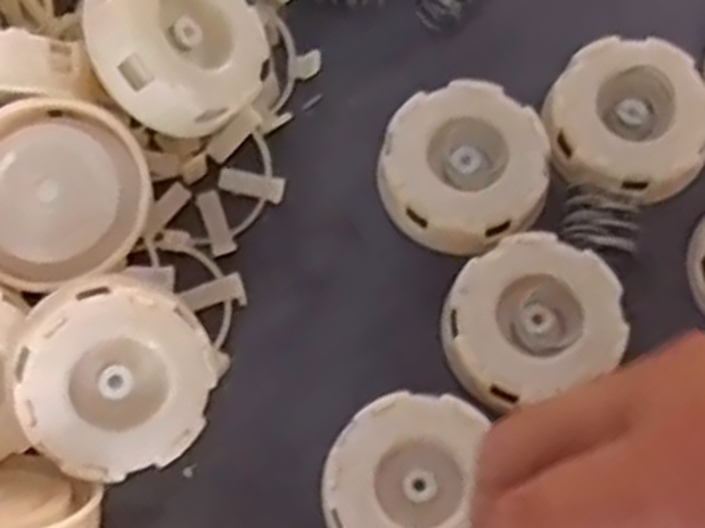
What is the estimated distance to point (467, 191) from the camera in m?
0.381

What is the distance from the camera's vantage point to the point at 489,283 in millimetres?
363

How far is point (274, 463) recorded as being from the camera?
0.362m

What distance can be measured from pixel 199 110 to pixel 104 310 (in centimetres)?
7.9

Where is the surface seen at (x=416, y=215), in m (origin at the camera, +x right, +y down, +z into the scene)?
(0.025, -0.019, 0.383)

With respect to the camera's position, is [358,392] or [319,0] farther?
[319,0]

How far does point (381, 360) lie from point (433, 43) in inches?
5.40

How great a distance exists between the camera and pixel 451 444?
34.6cm

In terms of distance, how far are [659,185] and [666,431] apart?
19.1 centimetres

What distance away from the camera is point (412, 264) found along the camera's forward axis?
1.268ft

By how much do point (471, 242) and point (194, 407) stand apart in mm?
121

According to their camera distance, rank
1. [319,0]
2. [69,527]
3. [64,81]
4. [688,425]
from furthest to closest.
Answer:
[319,0] > [64,81] > [69,527] > [688,425]

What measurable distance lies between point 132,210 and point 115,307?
0.042 metres

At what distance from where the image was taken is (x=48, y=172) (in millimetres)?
348

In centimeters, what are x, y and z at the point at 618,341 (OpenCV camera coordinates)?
(9.7, 2.8, 35.9)

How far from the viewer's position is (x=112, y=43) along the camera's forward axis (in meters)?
0.343

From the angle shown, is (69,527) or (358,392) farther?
(358,392)

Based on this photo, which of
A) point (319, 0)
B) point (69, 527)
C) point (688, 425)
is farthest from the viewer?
point (319, 0)

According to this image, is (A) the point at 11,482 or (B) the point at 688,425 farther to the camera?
(A) the point at 11,482

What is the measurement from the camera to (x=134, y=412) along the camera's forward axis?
336 millimetres

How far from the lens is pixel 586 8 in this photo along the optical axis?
42.7cm

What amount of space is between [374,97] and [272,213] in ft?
0.218

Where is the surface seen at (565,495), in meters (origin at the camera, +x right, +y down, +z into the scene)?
(0.047, 0.051, 0.220)
